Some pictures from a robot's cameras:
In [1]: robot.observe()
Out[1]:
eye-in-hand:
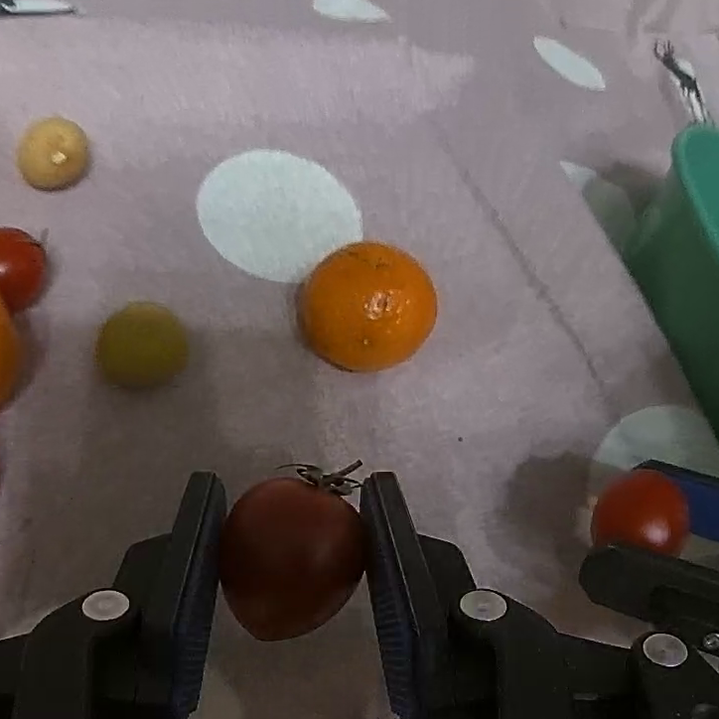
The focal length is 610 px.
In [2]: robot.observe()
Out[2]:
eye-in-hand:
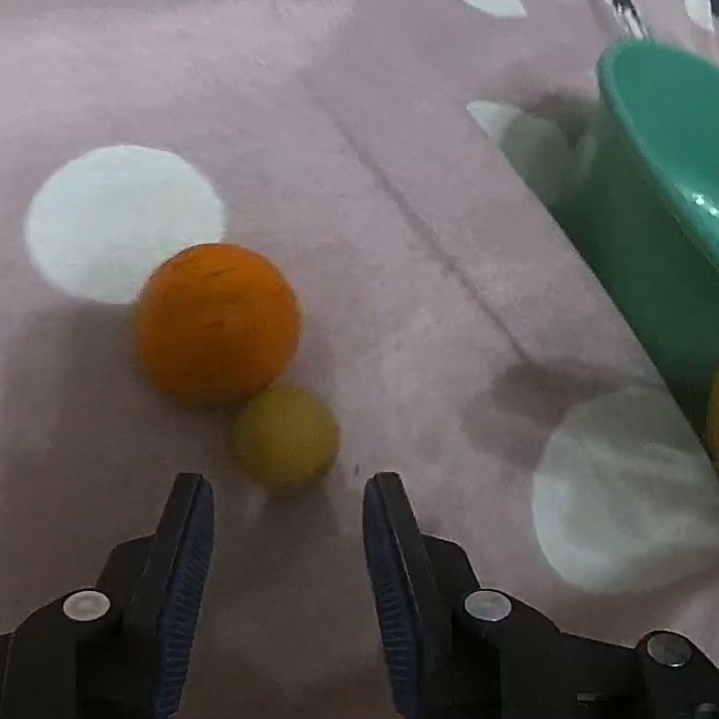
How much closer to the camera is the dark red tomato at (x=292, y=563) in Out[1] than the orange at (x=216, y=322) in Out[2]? 4.1 cm.
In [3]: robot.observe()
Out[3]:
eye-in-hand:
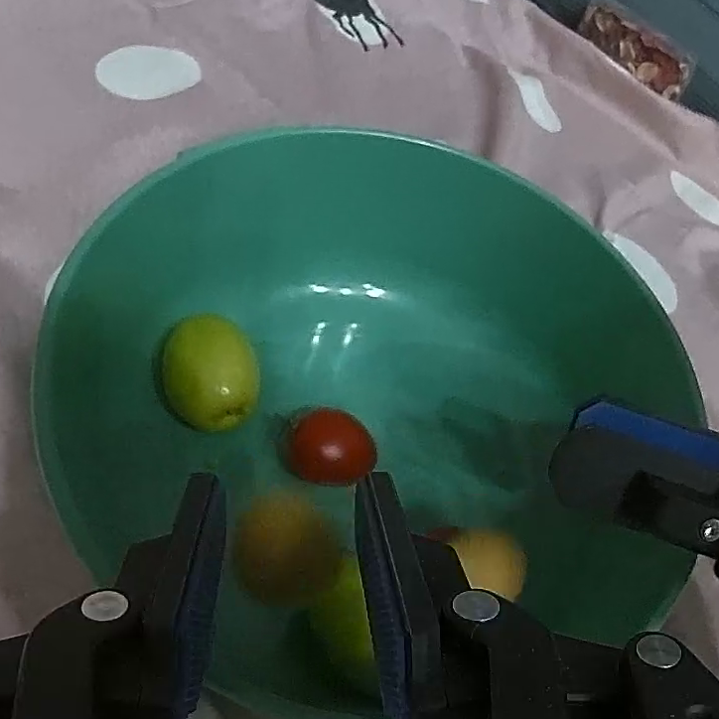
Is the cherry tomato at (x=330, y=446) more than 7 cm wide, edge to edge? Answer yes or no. No.
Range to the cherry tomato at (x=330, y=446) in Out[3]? Approx. 20.7 cm.
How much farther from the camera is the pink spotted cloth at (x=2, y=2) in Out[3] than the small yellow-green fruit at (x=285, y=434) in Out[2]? 22.8 cm.
